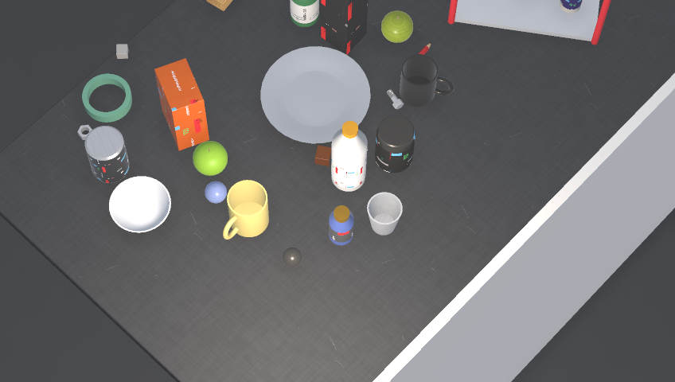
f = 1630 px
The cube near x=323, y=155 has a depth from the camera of 3.18 m.
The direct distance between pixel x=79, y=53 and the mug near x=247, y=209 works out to 1.26 m.
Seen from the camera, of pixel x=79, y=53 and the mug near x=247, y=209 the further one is pixel x=79, y=53.
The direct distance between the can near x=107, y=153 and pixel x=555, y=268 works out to 0.92 m.
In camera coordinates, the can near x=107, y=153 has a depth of 3.08 m.
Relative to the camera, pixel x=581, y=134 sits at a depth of 3.23 m.
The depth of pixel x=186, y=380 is 3.01 m.
